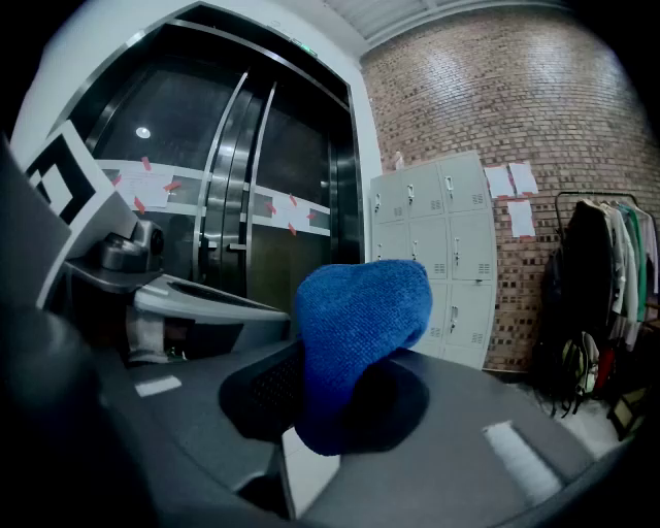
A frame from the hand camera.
camera to the spot at <277, 139> distance pls
Use cm.
Answer: 95.5 cm
Which one is closer to the lens, the spot at <276, 121> or the spot at <468, 203>, in this image?
Answer: the spot at <468, 203>
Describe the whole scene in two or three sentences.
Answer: A wide-angle view shows an indoor space with dark glass double doors on the left and a brick wall on the right. Pale metal lockers stand against the bricks, with sheets of paper posted beside them and a clothes rack further right. In the foreground, a blue fabric item sits at the dark gripper.
How far from the camera would you say the spot at <281, 197> is (cm)?
Answer: 99.6 cm
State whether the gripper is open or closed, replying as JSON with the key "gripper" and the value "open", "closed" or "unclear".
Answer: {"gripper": "closed"}
How far into the scene is the cloth at <351, 341>, counting from the camera (cm)?
Answer: 6.3 cm
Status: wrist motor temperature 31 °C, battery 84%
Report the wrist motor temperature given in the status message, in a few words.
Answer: 31 °C
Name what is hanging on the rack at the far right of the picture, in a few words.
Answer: Clothes on hangers
